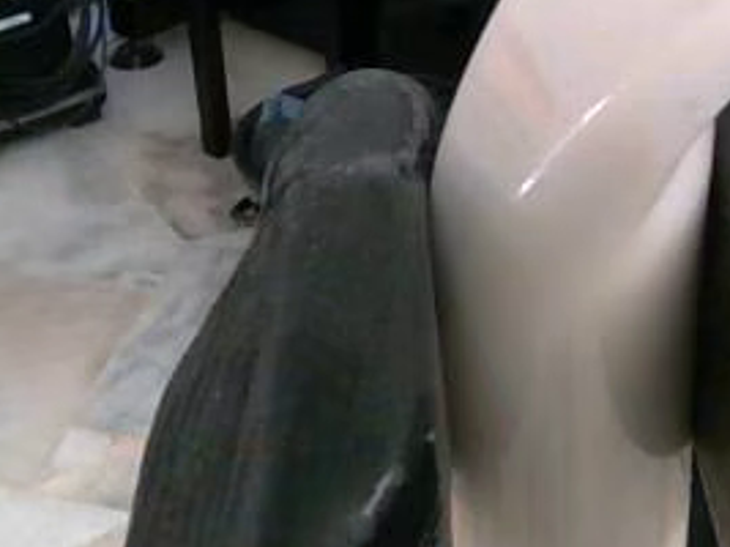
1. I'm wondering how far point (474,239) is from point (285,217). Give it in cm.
1.2 cm
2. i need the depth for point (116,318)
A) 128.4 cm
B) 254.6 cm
A
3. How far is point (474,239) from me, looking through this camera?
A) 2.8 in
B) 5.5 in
A
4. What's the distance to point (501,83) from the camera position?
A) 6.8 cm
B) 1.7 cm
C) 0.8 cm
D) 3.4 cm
A
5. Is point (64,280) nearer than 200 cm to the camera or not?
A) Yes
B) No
A
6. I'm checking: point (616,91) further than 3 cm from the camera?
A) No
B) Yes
B
